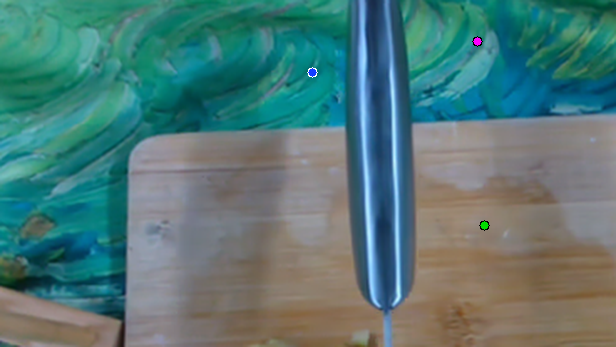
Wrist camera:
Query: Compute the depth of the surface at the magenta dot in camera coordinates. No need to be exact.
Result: 33cm
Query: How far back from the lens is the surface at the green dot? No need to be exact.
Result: 30cm
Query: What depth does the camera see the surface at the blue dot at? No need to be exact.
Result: 34cm
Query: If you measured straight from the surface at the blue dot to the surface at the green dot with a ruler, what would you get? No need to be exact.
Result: 10cm
